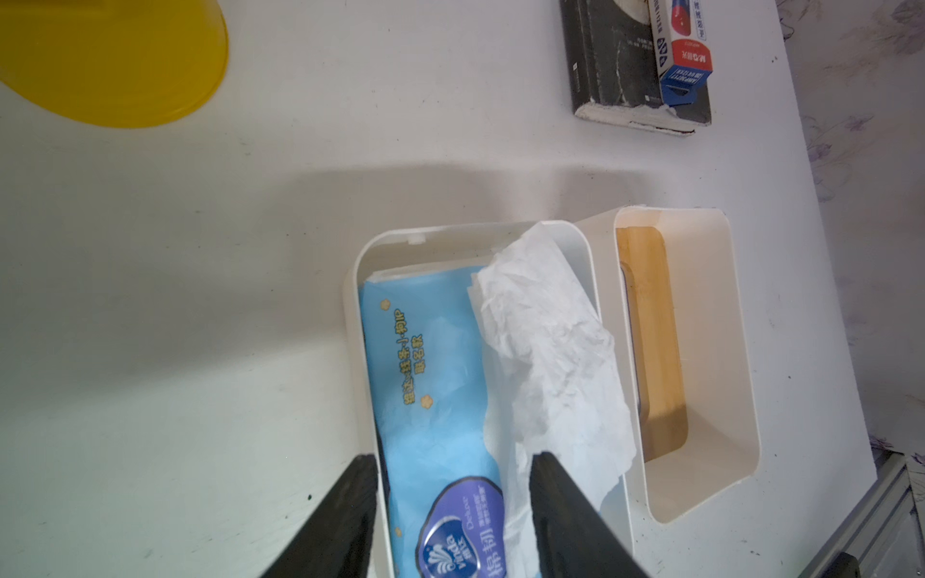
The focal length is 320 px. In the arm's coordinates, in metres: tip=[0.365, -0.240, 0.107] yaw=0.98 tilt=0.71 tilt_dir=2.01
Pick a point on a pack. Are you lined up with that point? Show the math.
Pack: pixel (429, 374)
Going straight down, the gripper lands at: (420, 433)
Offset right in the picture ≈ 0.003 m
Offset up in the picture ≈ 0.021 m
Picture right, in the arm's axes = (cos(yaw), sin(yaw)) = (cos(0.98), sin(0.98)) = (0.557, 0.830)
Picture up, in the arm's axes = (-sin(yaw), cos(yaw)) = (-0.830, 0.557)
Move = offset right × picture right + offset up × picture up = 0.003 × (0.557, 0.830) + 0.021 × (-0.830, 0.557) = (-0.016, 0.014) m
Goal = tip + move = (0.365, -0.240) + (-0.016, 0.014) = (0.349, -0.226) m
Distance to move = √((-0.016)² + 0.014²) = 0.021 m
Lined up (within 0.02 m)? 0.021 ≥ 0.02, so no
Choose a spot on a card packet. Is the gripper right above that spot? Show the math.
Card packet: pixel (683, 49)
Going straight down, the gripper lands at: (420, 433)
Offset right in the picture ≈ 0.226 m
Offset up in the picture ≈ 0.249 m
Picture right, in the arm's axes = (cos(yaw), sin(yaw)) = (cos(0.98), sin(0.98)) = (0.557, 0.830)
Picture up, in the arm's axes = (-sin(yaw), cos(yaw)) = (-0.830, 0.557)
Move = offset right × picture right + offset up × picture up = 0.226 × (0.557, 0.830) + 0.249 × (-0.830, 0.557) = (-0.081, 0.326) m
Goal = tip + move = (0.365, -0.240) + (-0.081, 0.326) = (0.284, 0.086) m
Distance to move = √((-0.081)² + 0.326²) = 0.336 m
Lined up (within 0.02 m)? 0.336 ≥ 0.02, so no
